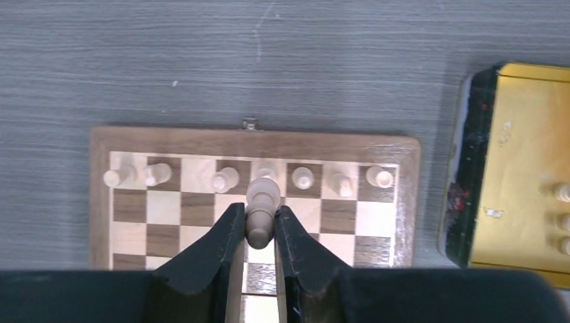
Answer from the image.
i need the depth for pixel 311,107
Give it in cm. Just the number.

33.3

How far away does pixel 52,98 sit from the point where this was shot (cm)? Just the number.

33.3

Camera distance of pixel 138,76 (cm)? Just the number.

33.2

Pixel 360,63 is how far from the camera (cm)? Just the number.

33.1

